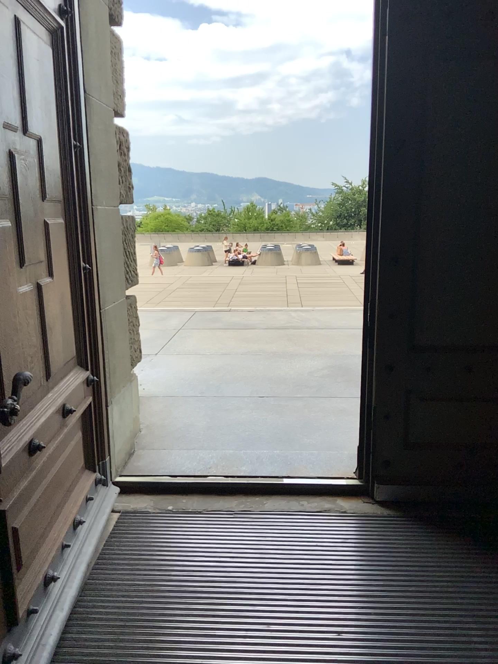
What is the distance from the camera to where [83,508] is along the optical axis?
2.43 m

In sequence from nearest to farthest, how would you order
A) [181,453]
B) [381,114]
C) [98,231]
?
1. [381,114]
2. [98,231]
3. [181,453]

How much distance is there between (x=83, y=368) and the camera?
2.46 metres

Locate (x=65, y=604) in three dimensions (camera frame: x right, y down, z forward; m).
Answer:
(-0.67, 0.99, 1.98)

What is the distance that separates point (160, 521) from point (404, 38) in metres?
2.47

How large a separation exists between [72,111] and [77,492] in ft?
5.32

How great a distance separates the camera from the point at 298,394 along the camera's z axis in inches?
174

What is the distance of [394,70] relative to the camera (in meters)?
2.42

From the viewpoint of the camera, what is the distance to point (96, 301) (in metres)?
2.62

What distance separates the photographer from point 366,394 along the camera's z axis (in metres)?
2.77

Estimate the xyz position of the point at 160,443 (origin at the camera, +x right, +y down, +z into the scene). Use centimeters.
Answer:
(-56, 72, 347)

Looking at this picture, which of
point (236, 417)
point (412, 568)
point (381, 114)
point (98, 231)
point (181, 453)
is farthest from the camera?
point (236, 417)

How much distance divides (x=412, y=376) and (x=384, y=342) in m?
0.22

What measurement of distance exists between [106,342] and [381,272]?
55.6 inches

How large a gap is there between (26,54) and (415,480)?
251cm

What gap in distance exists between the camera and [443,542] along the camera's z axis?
248 cm

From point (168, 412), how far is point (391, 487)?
179 centimetres

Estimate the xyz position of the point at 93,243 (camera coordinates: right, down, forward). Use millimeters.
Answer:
(-733, -403, 2578)

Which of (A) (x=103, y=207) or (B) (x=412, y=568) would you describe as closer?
(B) (x=412, y=568)

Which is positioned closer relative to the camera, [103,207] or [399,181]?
[399,181]

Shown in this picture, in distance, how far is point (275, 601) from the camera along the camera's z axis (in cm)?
211

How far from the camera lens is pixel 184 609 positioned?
2074 mm
